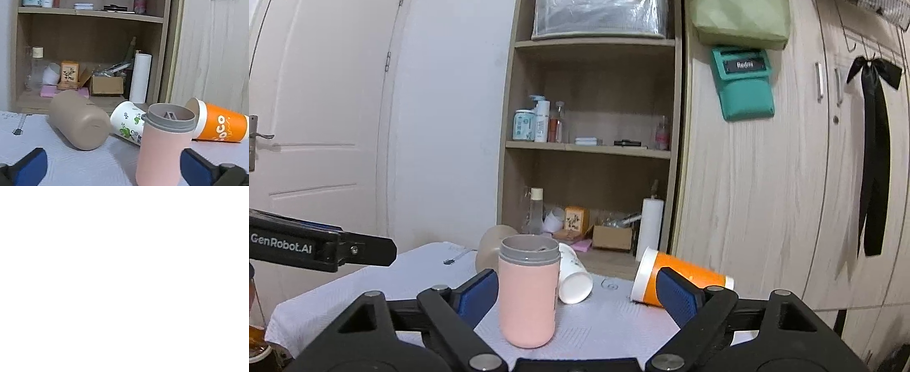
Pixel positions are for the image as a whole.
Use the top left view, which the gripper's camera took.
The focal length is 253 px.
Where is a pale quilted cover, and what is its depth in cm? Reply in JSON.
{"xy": [81, 175], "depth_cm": 34.5}
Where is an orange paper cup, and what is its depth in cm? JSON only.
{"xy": [221, 125], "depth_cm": 45.2}
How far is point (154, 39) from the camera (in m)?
0.870
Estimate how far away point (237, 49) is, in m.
0.771
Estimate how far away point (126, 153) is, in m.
0.415
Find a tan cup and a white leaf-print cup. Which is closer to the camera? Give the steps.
Tan cup: at (80, 124), depth: about 38.2 cm
White leaf-print cup: at (129, 123), depth: about 43.0 cm
Depths: 38.2 < 43.0
Closer: tan cup
